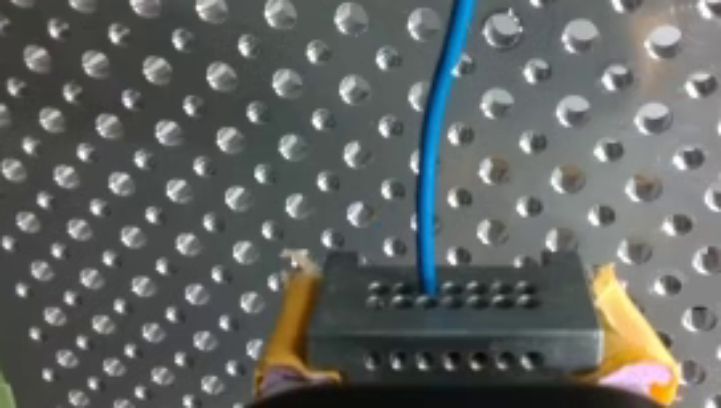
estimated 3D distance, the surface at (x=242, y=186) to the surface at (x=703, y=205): 13 centimeters.
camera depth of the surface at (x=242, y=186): 25 centimeters.
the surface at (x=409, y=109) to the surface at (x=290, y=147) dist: 4 centimeters.
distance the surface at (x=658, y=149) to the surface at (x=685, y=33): 3 centimeters.
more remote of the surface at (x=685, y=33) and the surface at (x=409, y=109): The surface at (x=409, y=109).
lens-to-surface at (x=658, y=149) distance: 20 centimeters.
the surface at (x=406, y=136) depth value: 22 centimeters.
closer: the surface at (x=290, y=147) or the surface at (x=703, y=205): The surface at (x=703, y=205).
